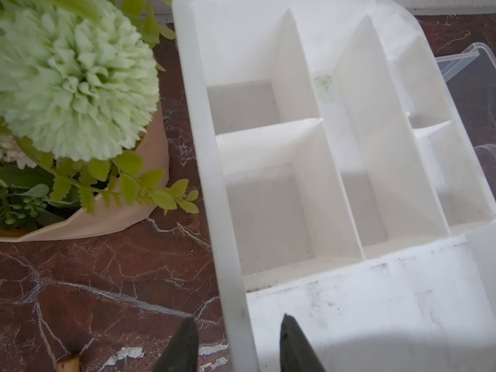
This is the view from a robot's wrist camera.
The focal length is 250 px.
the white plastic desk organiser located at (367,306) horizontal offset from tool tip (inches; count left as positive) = -3.0
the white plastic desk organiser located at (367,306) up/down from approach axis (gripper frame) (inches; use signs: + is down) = 1.6
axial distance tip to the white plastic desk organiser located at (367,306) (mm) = 43
